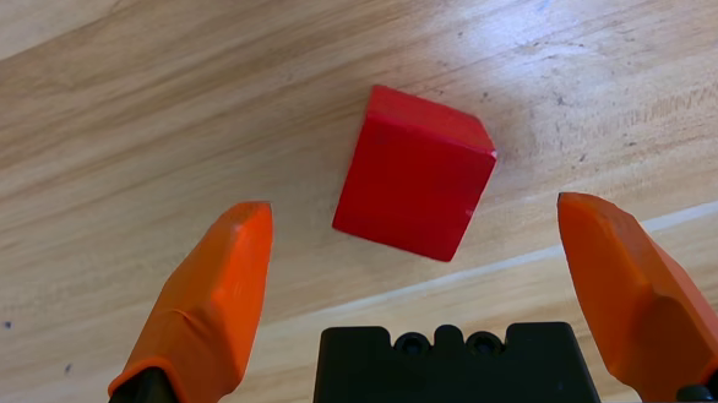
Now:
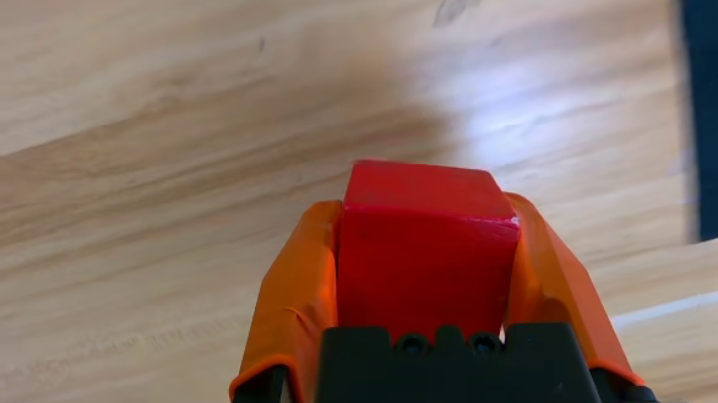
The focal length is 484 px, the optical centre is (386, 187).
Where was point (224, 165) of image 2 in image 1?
[206, 67]
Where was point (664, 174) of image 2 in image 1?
[714, 44]
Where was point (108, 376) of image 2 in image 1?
[117, 305]
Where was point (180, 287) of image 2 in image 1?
[177, 207]
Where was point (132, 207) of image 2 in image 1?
[116, 122]
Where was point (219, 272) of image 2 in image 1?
[215, 189]
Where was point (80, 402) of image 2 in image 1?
[94, 332]
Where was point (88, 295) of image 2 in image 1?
[85, 221]
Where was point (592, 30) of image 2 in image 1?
out of view
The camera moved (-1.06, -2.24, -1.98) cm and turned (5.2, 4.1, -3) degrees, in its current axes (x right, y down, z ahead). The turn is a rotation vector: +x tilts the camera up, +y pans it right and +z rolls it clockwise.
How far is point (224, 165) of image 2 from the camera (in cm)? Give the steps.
In image 1: (206, 67)
Lens distortion: small
Corrected for the turn = (206, 67) rotated by (-5.2, -4.1, 3) degrees = (175, 100)
Parallax in y = 100 − 165 = -65 px
Pixels from centre = 100 − 187 = -87 px
Depth = (focal length × move down − pixels from centre × move ahead) / parallax = (484 × (-2.24) − (-87) × (-1.98)) / (-65) = (-1084.16 − 172.26) / (-65) = -1256.42 / (-65) = 19.3 cm
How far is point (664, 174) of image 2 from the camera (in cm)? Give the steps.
In image 1: (714, 44)
Lens distortion: small
Corrected for the turn = (714, 44) rotated by (-5.2, -4.1, 3) degrees = (665, 111)
Parallax in y = 111 − 174 = -63 px
Pixels from centre = 111 − 187 = -76 px
Depth = (focal length × move down − pixels from centre × move ahead) / parallax = (484 × (-2.24) − (-76) × (-1.98)) / (-63) = (-1084.16 − 150.48) / (-63) = -1234.64 / (-63) = 19.6 cm
